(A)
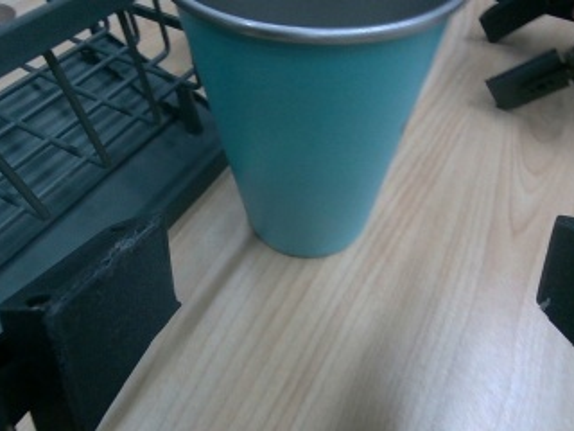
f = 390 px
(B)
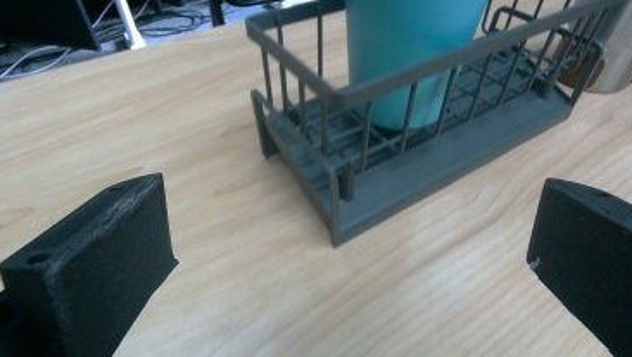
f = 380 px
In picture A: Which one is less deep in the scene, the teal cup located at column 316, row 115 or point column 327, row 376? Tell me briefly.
the teal cup located at column 316, row 115
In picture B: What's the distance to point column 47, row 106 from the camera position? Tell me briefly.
I'd say 0.329 metres.
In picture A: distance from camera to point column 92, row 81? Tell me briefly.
I'd estimate 0.201 metres.
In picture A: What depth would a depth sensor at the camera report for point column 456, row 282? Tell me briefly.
The camera is 0.167 metres from point column 456, row 282.
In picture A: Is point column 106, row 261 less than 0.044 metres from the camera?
no
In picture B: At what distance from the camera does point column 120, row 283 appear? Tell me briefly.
Maybe 0.068 metres.
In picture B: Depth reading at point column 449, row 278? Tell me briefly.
The depth is 0.205 metres.
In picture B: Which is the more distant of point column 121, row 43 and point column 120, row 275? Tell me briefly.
Looks like point column 121, row 43.
